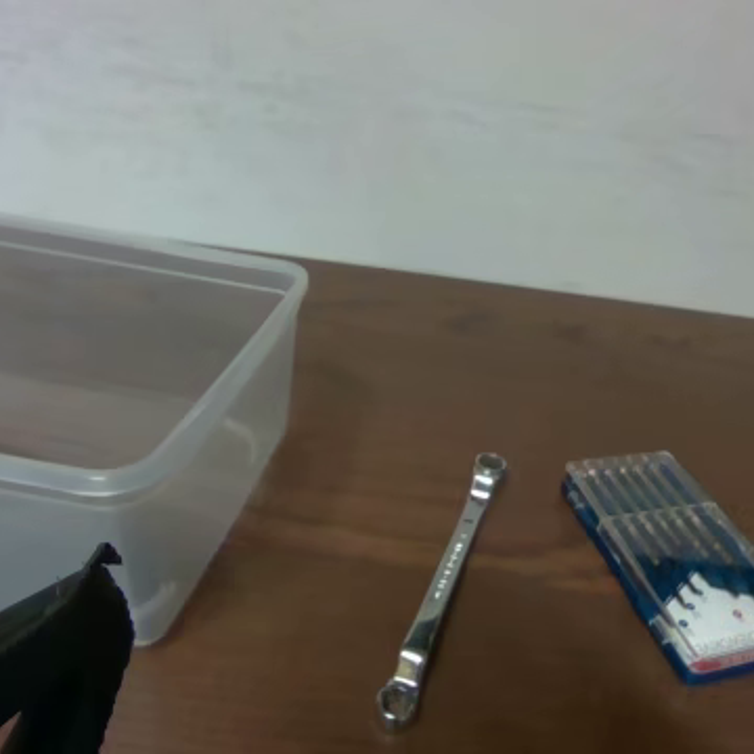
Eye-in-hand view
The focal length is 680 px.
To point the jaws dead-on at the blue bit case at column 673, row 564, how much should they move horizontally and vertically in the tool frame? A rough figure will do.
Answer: right: 11 cm and down: 15 cm
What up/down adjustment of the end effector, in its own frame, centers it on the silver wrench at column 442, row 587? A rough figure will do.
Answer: down: 15 cm
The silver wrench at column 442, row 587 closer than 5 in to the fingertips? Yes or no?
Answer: no
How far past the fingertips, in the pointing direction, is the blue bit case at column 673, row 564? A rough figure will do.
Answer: 19 cm
